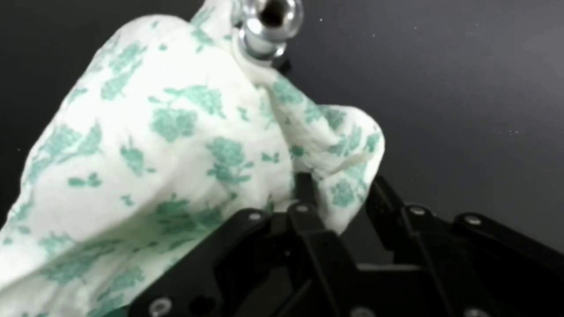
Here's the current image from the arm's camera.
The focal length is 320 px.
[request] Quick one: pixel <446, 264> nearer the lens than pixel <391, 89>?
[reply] yes
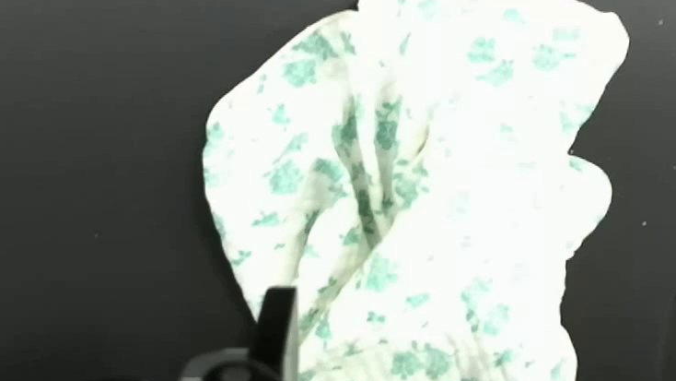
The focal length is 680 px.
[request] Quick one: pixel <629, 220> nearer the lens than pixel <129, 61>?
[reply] no
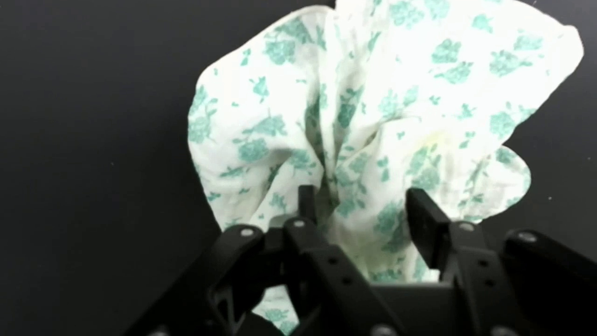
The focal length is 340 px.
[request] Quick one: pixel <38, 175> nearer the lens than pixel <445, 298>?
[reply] no
